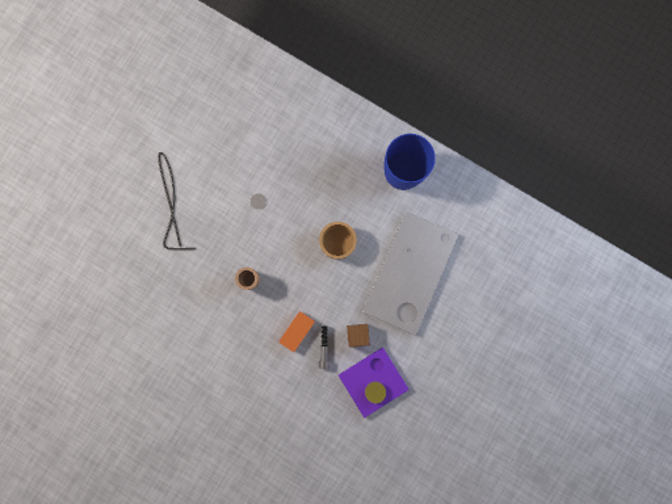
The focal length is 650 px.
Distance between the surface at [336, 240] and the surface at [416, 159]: 7.3 inches
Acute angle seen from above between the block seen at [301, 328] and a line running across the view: 56 deg
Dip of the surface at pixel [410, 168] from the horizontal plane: 0 deg
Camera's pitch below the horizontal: 86 deg
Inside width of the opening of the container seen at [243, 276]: 1.0 inches
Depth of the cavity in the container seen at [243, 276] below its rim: 1.6 inches
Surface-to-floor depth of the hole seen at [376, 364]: 0.3 inches
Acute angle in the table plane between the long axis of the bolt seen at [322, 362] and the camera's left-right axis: 89 deg
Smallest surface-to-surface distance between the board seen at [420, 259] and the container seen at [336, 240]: 2.0 inches
